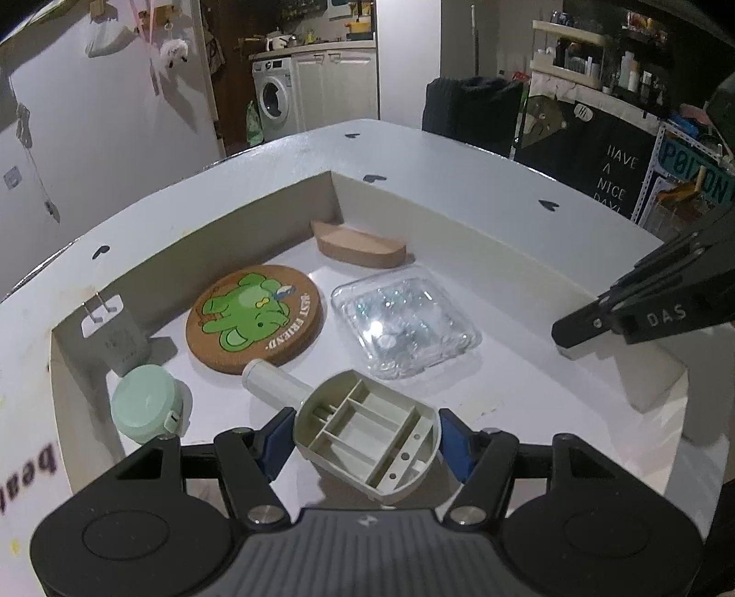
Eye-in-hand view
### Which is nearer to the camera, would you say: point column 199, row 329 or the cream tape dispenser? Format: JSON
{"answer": null}

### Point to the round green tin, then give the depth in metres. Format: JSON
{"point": [143, 404], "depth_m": 0.169}

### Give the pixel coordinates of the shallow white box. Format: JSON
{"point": [482, 264]}

